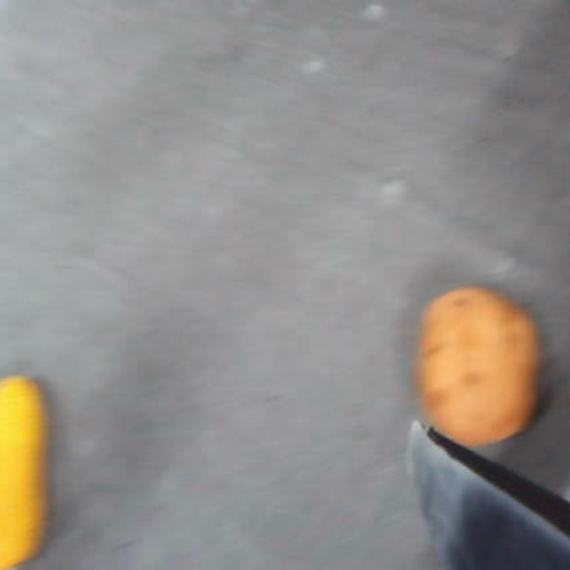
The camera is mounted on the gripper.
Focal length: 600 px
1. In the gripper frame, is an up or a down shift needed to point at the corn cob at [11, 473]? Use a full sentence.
In the gripper's frame, the vertical direction toward the corn cob at [11, 473] is down.
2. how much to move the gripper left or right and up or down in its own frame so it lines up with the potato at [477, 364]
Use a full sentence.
Aligning the claw with the potato at [477, 364] in the gripper's frame takes 14.6 centimetres right and 7.0 centimetres down.
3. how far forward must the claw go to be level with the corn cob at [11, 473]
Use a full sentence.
Along where the gripper points, the separation between its tips and the corn cob at [11, 473] is 22.9 centimetres.
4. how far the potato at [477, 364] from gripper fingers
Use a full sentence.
The distance separating the potato at [477, 364] from the fingertips is 24.6 centimetres.
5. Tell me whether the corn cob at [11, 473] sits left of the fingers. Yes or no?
yes
